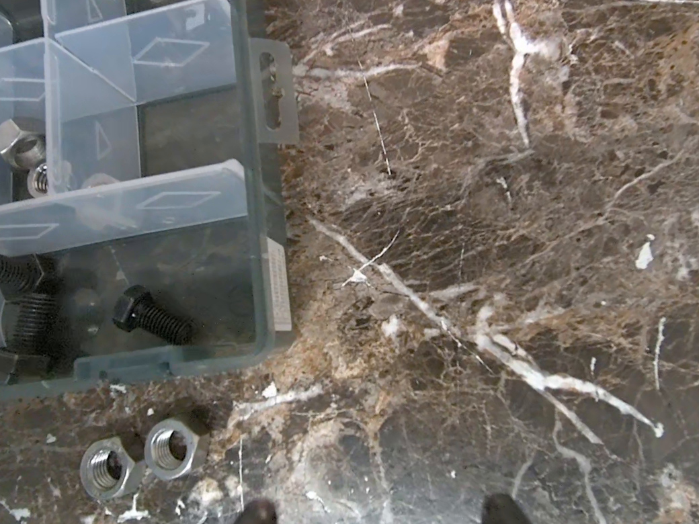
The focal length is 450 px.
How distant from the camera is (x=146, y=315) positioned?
20.9 cm

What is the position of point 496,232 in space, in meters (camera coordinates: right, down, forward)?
(0.067, -0.013, 0.200)

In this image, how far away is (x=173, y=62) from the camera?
21.3 centimetres

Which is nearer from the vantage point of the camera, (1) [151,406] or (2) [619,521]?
(2) [619,521]

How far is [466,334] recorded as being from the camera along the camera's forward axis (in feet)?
0.643

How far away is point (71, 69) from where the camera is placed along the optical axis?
0.196 meters

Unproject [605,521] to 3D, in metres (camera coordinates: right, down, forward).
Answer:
(0.103, 0.098, 0.174)

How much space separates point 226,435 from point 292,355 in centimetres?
4.5

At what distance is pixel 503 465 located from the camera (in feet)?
0.608

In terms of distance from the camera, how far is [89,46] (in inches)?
7.70

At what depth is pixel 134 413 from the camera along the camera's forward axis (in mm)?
221

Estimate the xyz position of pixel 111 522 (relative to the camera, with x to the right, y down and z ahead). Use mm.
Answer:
(-107, 111, 215)

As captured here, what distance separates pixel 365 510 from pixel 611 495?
0.101 m

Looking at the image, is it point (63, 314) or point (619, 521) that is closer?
point (619, 521)

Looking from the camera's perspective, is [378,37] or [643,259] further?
[378,37]

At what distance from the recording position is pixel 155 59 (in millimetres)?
209

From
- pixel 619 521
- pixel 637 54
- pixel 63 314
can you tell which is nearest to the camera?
pixel 619 521

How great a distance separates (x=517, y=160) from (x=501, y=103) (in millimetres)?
27

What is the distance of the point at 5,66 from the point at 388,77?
0.540 ft

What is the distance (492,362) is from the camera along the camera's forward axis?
19.2cm

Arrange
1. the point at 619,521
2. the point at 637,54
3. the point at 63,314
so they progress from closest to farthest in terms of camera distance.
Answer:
the point at 619,521, the point at 637,54, the point at 63,314

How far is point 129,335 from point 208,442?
6.3 cm
